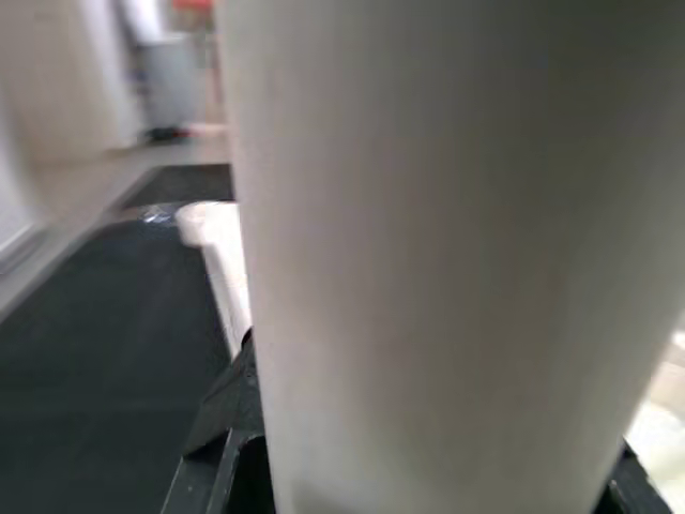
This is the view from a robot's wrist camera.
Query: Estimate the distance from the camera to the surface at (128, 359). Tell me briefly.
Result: It's roughly 13.1 inches from the lens.
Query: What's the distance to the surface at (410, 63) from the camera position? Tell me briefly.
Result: About 1.5 inches from the camera.
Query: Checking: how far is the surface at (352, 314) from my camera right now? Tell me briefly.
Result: That's 2.0 inches.
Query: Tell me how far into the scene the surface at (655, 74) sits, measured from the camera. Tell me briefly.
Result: Somewhere near 1.5 inches.
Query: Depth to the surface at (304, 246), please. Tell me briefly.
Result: 2.0 inches from the camera.
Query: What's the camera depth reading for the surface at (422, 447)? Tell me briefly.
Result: 2.2 inches, roughly.
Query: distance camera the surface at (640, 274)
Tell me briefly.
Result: Its depth is about 1.8 inches.
